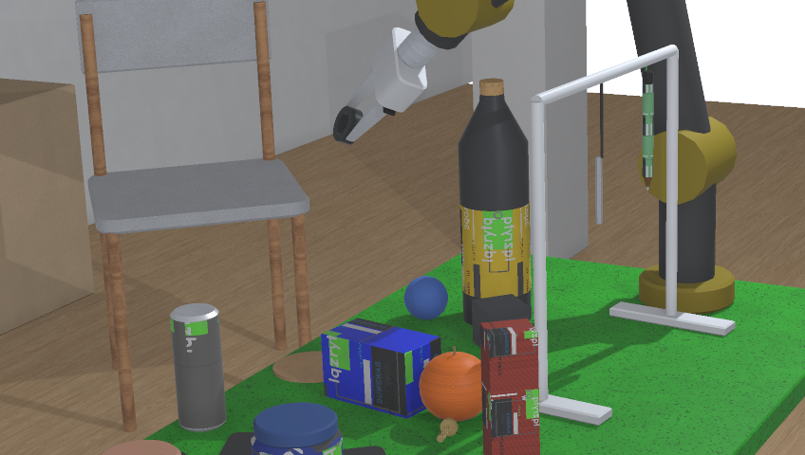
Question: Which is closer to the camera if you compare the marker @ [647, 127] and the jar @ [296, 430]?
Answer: the jar

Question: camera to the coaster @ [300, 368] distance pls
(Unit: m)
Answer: 2.02 metres

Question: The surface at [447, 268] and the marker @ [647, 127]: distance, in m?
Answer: 0.49 metres

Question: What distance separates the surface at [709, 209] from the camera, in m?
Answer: 2.16 metres

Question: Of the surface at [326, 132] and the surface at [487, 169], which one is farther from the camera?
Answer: the surface at [326, 132]

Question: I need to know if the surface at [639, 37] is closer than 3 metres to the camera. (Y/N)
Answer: Y

